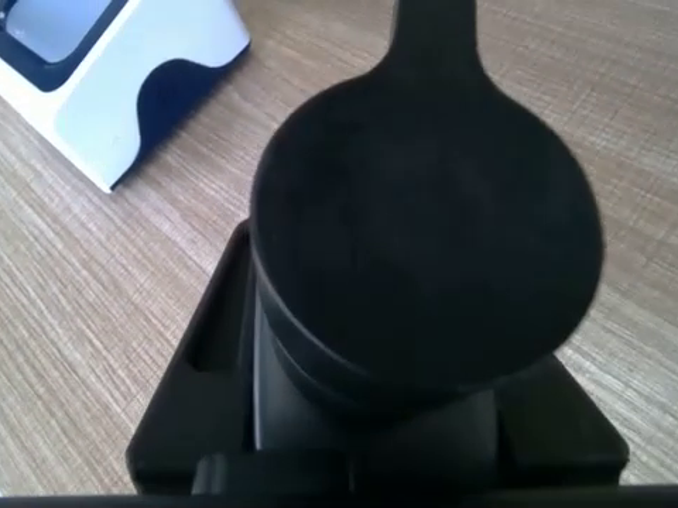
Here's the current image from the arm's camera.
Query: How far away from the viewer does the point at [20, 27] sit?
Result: 20.6 centimeters.
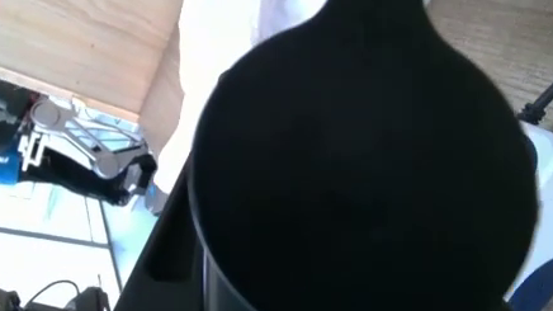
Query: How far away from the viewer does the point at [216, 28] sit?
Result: 41.3 centimeters.
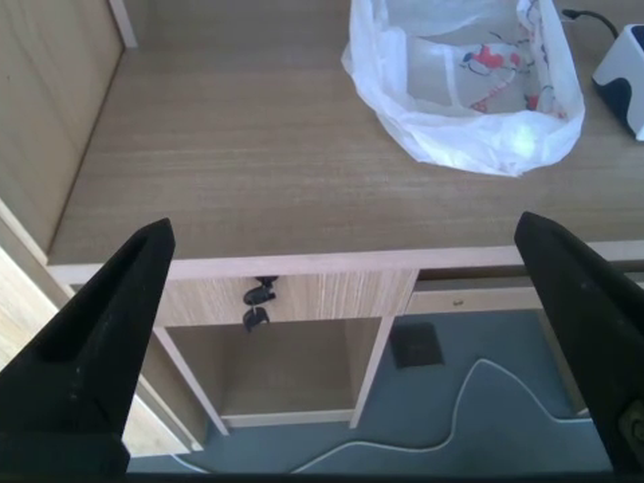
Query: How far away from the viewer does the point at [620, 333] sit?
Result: 8.5 centimeters.
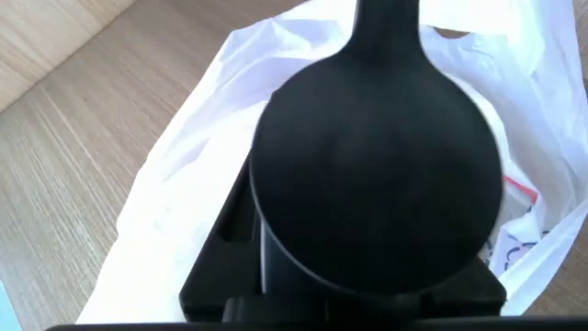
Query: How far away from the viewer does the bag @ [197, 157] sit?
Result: 22.0 centimeters.
